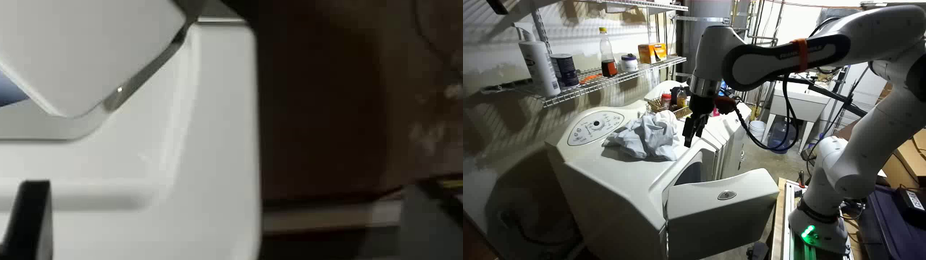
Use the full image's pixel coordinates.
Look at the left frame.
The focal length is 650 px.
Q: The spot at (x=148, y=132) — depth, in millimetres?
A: Approximately 534mm
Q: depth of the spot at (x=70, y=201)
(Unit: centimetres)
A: Approximately 50.6cm
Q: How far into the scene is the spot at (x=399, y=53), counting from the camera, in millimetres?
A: Approximately 1557mm
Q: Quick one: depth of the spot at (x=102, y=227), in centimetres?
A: Approximately 51.4cm
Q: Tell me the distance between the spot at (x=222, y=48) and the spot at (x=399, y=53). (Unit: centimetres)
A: Approximately 110.3cm
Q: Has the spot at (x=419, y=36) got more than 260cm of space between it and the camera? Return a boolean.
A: False
